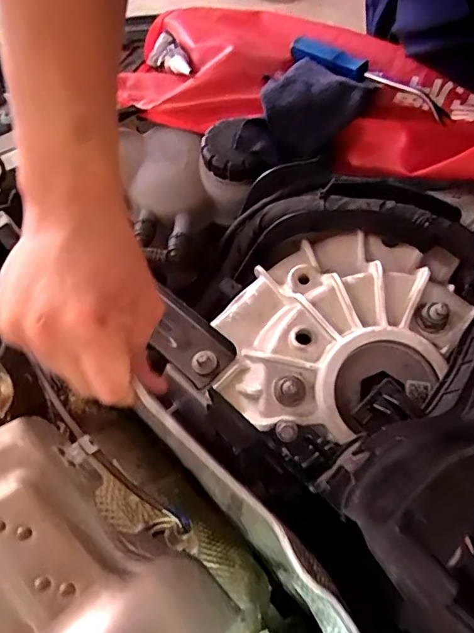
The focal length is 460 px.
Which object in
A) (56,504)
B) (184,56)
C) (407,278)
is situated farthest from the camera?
(184,56)

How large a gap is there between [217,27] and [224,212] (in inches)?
11.04

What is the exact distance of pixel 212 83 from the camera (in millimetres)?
503

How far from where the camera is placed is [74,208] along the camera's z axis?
246 mm

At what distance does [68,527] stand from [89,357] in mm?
120

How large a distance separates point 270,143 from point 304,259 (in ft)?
0.403

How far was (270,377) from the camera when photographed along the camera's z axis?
32.1cm

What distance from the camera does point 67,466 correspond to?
12.38 inches

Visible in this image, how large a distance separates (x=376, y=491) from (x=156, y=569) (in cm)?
14.4

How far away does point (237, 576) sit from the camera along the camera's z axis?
1.337ft

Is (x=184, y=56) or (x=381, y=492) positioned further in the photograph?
(x=184, y=56)

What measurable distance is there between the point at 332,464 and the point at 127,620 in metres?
0.137

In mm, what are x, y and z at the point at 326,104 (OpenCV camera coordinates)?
(85, -201, 440)

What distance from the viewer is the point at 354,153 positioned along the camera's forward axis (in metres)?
0.433

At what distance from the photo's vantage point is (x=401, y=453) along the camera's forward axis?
0.228m

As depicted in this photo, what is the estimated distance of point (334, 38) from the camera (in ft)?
1.735

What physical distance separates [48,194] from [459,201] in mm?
359

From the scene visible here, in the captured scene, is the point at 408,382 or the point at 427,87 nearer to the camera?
the point at 408,382

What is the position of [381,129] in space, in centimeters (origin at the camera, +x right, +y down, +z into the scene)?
(13.5, -17.5, 43.3)

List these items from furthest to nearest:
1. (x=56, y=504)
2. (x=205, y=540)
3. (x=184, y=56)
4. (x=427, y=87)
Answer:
(x=184, y=56)
(x=427, y=87)
(x=205, y=540)
(x=56, y=504)

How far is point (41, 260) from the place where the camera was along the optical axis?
0.779 ft

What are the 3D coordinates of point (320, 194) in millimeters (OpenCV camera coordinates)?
(70, -102, 386)

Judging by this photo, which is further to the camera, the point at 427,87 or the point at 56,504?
the point at 427,87
